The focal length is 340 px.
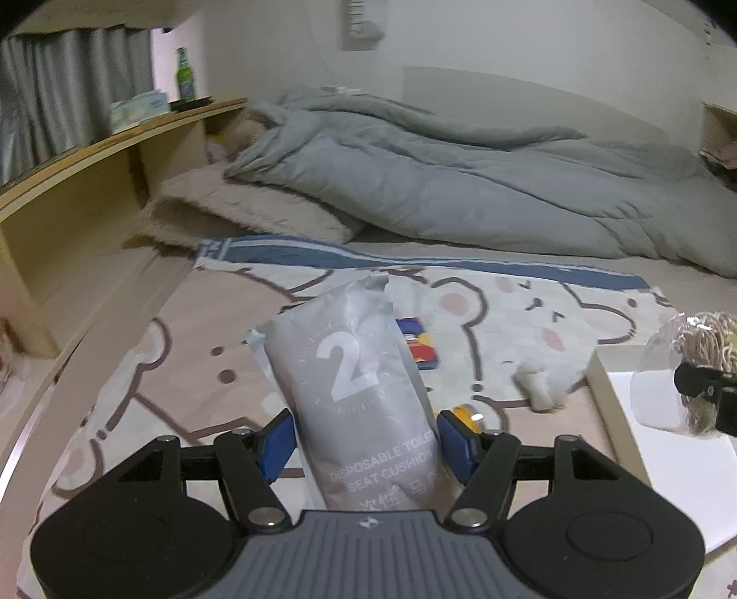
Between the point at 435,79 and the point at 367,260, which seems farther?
the point at 435,79

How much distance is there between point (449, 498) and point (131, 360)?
17.46 inches

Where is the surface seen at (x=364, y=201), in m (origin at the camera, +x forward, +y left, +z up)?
(0.662, 0.008, 0.274)

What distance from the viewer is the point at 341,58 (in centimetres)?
88.9

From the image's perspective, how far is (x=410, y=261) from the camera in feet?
2.153

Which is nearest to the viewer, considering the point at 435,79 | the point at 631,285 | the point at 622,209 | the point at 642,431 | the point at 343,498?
the point at 343,498

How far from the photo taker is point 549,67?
2.666ft

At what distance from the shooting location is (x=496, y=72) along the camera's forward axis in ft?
2.843

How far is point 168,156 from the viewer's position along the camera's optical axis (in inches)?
31.80

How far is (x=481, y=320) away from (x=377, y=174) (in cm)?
38.3

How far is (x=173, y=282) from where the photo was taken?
1.942 ft

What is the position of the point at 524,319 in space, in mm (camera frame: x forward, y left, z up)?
(507, -249, 26)

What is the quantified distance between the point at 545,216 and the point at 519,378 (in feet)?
1.559

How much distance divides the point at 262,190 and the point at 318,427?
61.6 cm

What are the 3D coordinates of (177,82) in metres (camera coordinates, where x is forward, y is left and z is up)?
(0.812, 0.662, 0.883)

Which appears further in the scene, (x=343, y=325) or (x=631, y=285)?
(x=631, y=285)

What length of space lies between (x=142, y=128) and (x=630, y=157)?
140.6 centimetres

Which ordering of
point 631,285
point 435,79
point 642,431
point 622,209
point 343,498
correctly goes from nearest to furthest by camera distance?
point 343,498, point 642,431, point 631,285, point 622,209, point 435,79

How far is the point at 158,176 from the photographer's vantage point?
33.44 inches

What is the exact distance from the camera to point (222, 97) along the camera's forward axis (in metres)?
0.974

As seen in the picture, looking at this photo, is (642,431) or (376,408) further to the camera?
(642,431)

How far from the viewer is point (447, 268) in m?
0.575

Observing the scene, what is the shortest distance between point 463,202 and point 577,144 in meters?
0.592
